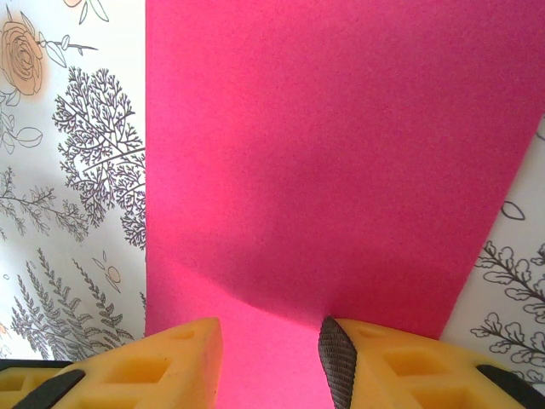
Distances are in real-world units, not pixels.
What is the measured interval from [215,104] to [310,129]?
0.028 meters

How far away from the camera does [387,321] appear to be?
0.267ft

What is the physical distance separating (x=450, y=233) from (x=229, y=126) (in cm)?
5.8

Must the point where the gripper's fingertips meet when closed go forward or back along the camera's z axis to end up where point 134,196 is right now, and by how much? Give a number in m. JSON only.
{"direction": "forward", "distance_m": 0.023}

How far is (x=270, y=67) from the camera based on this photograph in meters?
0.077

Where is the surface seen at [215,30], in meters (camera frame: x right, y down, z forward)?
(-0.015, -0.043, 0.082)

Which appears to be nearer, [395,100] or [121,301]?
[395,100]

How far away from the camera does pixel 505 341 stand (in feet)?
0.230

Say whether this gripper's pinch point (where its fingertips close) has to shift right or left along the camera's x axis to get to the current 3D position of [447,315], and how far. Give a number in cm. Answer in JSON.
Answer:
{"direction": "right", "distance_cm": 3.8}

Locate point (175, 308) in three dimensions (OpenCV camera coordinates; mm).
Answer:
(-36, 38, 120)

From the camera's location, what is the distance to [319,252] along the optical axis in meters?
0.085

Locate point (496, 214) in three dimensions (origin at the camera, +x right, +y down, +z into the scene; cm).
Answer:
(4.3, 0.2, 6.4)

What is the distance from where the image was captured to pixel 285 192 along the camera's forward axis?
0.085 meters

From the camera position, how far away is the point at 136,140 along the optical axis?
0.107 metres

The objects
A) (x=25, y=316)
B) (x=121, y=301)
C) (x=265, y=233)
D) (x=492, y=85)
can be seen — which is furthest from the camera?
(x=25, y=316)

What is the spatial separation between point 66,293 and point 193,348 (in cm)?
12.3

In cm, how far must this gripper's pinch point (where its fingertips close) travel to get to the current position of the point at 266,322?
0.8

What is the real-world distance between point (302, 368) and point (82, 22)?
12.8 centimetres

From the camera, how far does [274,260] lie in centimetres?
9.2

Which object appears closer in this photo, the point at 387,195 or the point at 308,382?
the point at 387,195

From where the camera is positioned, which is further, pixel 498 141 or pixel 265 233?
pixel 265 233

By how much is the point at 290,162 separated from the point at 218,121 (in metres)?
0.023

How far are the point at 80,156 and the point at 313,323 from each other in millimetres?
104

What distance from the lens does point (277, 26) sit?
0.242ft

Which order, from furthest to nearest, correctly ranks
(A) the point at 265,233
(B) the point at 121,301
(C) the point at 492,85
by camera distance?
(B) the point at 121,301 → (A) the point at 265,233 → (C) the point at 492,85

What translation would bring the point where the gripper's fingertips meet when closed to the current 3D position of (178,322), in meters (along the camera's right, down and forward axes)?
(-0.037, 0.008, 0.029)

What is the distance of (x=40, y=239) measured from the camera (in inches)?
6.23
